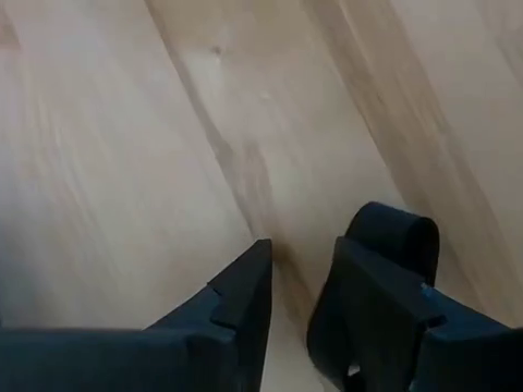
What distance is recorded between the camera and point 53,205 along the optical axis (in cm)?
12.2

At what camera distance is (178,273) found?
0.12 meters

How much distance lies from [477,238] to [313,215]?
0.162ft

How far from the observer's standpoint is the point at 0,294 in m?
0.12

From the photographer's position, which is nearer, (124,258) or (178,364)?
(178,364)

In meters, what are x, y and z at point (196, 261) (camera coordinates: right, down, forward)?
(-0.021, 0.021, 0.114)

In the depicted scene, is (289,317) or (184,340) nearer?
(184,340)

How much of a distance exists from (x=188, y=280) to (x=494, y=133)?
0.10 m

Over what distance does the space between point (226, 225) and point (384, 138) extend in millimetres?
56

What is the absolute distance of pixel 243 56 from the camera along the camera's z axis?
4.52 inches

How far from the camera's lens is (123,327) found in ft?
0.38

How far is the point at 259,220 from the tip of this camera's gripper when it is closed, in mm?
20

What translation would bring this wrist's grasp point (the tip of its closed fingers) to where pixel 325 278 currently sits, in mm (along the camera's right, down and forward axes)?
(5, 5, -1)

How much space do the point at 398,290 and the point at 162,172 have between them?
80 mm

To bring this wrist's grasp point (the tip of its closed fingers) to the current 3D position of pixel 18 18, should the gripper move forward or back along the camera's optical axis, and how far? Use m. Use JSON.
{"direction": "forward", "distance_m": 0.018}

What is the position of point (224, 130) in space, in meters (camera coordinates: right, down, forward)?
(-0.012, -0.021, 0.115)

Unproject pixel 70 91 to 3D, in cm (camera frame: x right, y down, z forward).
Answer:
(-6.5, -3.6, 12.3)

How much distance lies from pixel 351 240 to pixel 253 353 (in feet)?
0.15

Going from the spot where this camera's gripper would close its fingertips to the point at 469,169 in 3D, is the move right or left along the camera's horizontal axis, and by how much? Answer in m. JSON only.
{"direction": "right", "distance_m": 0.048}

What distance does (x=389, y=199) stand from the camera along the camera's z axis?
106 mm

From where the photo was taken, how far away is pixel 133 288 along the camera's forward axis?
0.12 meters

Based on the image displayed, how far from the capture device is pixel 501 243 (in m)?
0.10

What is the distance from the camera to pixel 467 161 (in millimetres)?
103

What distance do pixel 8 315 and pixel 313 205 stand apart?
4.34 inches
